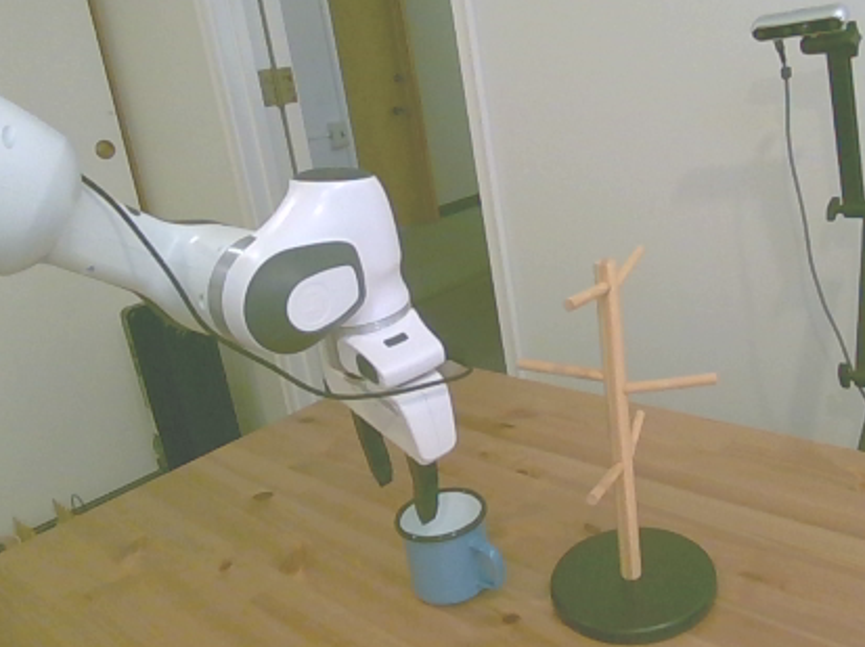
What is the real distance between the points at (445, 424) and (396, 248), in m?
0.160
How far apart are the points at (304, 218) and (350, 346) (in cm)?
12.4
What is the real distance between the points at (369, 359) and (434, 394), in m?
0.064
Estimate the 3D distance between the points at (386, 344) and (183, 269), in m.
0.176
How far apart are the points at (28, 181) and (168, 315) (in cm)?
24.5
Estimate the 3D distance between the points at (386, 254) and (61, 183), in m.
0.273
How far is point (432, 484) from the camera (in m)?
0.788
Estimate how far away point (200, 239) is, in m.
0.686
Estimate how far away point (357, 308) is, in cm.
68.4
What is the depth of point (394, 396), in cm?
70.6
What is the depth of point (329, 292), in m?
0.656
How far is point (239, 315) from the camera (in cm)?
62.7
